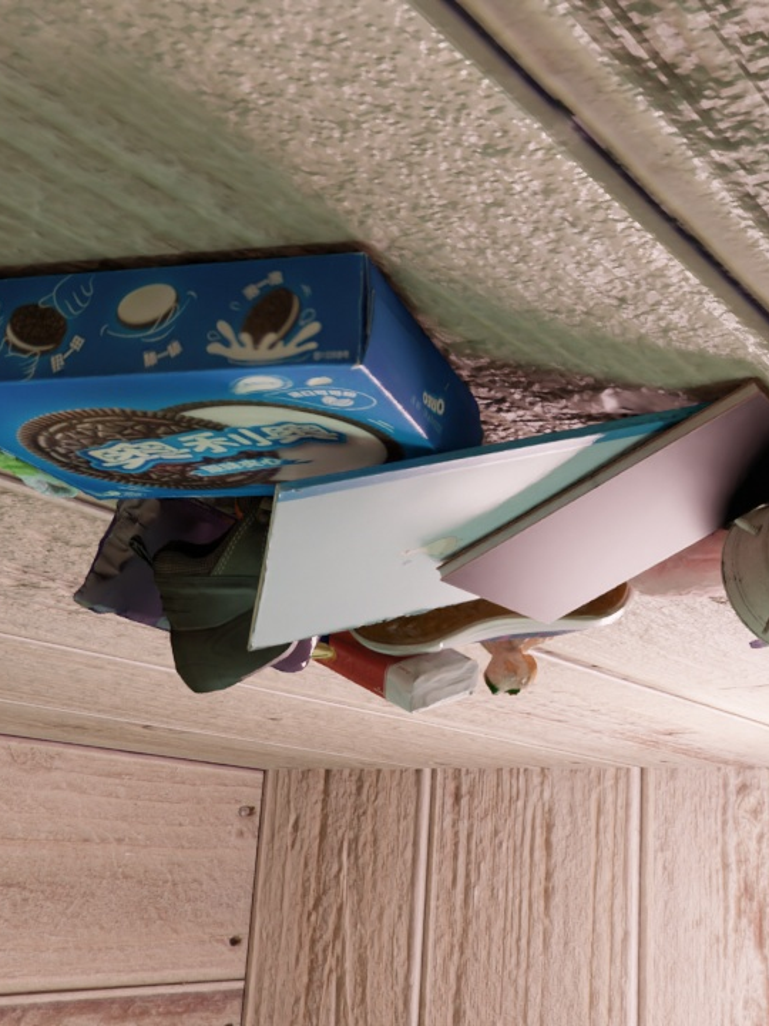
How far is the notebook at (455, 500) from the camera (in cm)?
73.9
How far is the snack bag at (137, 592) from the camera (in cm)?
90.3
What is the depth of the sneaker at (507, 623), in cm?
105.9
